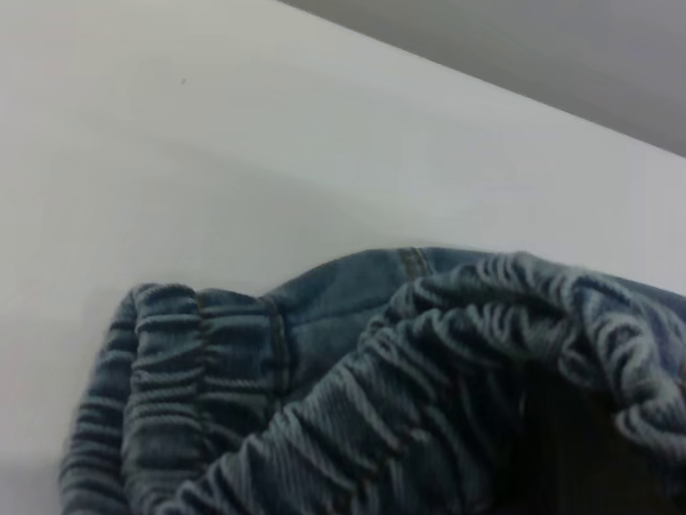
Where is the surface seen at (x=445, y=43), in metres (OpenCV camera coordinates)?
(0.061, -0.126, 0.417)

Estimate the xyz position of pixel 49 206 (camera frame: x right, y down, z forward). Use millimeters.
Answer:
(-99, -17, 239)

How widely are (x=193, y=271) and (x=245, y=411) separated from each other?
58 mm

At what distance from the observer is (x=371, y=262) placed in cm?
28.3

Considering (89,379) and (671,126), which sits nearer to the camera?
(89,379)

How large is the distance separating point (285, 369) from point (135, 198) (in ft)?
0.274

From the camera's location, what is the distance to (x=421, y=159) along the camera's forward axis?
0.320 meters

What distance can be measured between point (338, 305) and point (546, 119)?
0.177 meters

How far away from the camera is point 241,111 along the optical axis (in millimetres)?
290

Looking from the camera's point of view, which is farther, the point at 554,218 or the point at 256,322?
the point at 554,218

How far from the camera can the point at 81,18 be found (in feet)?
0.908

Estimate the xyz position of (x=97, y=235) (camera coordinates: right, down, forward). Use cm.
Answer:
(-8.4, -0.7, 24.1)

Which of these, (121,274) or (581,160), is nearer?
(121,274)

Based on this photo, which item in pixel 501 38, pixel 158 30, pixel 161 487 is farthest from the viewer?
pixel 501 38

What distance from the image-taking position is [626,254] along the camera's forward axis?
0.346 m

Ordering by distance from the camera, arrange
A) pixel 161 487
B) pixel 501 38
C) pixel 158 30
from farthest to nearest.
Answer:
pixel 501 38
pixel 158 30
pixel 161 487

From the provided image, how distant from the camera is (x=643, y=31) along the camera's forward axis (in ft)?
1.327

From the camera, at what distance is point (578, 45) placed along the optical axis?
415 millimetres

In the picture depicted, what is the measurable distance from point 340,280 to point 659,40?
265 millimetres

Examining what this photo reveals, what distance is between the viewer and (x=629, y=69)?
42.7cm

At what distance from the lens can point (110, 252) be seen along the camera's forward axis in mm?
240

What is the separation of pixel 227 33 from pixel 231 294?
124 millimetres
